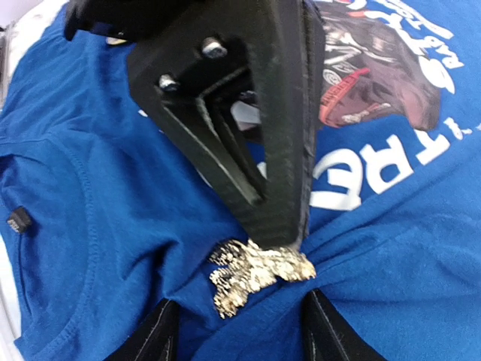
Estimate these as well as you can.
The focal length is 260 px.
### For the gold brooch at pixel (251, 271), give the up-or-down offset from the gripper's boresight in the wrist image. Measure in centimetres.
up by 1.9 centimeters

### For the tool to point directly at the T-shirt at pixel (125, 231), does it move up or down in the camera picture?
up

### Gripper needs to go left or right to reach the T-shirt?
left

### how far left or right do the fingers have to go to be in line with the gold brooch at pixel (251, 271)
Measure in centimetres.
right by 0.5 centimeters

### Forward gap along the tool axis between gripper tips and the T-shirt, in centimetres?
1.6 centimeters

